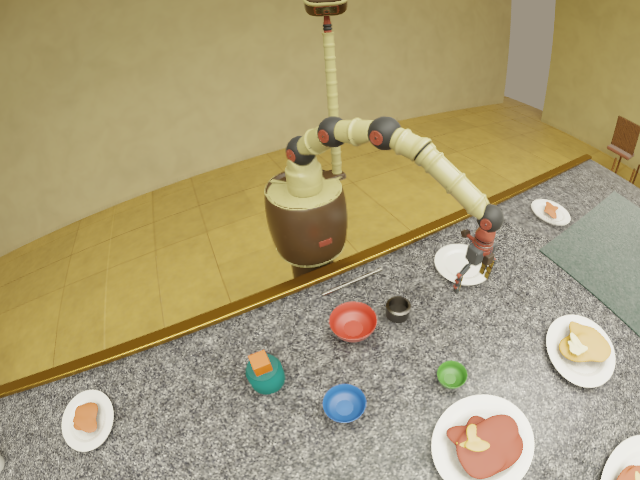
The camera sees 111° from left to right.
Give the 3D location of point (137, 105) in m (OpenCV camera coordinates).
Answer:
(-2.347, -1.730, 3.574)

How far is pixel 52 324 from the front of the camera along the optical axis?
2467mm

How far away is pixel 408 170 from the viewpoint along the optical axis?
408.4cm

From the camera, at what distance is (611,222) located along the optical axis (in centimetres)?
157.6

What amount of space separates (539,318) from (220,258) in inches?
105.03

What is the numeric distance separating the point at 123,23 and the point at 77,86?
96.3 cm

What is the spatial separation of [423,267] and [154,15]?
4090 millimetres

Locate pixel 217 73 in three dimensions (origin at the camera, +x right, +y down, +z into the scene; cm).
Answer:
(-134.7, -218.9, 383.7)

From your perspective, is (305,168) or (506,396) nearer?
(506,396)

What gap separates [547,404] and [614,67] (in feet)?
20.409

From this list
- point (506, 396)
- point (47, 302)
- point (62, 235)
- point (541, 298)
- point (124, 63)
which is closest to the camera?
point (506, 396)

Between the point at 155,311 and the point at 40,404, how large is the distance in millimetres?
1625

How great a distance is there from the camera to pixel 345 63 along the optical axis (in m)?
4.528

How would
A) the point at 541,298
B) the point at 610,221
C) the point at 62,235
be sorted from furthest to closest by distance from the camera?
the point at 62,235, the point at 610,221, the point at 541,298

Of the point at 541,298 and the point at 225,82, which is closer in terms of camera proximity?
the point at 541,298

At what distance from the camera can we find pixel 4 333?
7.697 ft

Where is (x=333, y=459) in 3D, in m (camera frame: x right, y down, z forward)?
(0.042, 0.677, 0.867)

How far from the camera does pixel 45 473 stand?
732 mm

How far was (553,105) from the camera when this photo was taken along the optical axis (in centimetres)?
514.5

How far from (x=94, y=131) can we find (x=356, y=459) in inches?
177.71

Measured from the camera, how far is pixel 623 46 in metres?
3.206

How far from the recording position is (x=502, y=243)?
155.0cm

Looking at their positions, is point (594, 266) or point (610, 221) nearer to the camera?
point (594, 266)
